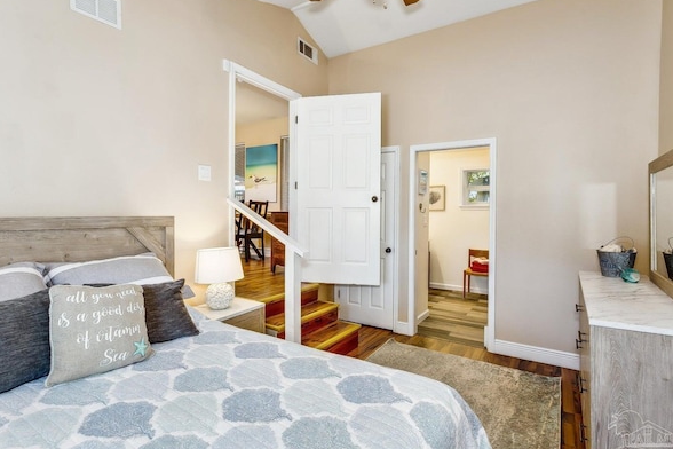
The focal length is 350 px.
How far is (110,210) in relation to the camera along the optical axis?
7.01ft

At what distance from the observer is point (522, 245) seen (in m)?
3.24

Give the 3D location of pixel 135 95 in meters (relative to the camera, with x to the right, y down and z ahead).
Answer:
(-1.32, -0.84, 2.25)

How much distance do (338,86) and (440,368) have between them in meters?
3.24

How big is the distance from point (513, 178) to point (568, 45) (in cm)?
117

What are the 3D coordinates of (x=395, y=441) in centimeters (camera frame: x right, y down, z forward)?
(16, 60, 98)

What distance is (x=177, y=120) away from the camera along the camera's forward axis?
2.50 m

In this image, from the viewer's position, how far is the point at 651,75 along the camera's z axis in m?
2.72

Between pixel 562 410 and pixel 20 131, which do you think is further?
pixel 562 410

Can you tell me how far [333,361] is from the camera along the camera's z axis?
4.88 ft

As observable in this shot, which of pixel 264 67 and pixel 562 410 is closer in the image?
pixel 562 410

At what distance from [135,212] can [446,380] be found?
2605 mm

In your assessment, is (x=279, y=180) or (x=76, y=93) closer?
(x=76, y=93)

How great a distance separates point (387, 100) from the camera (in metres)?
3.87

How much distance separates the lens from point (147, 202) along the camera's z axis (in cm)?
233

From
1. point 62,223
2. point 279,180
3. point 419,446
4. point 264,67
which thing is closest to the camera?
point 419,446

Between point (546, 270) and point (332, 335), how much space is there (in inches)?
77.6

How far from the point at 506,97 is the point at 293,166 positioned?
2141 mm

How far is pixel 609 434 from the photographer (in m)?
1.51

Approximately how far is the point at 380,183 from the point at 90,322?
112 inches

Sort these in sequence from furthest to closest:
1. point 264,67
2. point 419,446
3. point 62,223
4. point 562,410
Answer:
1. point 264,67
2. point 562,410
3. point 62,223
4. point 419,446

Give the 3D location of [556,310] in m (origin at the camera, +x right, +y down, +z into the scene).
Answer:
(1.92, 0.75, 3.13)

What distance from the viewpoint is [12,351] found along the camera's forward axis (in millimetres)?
1218
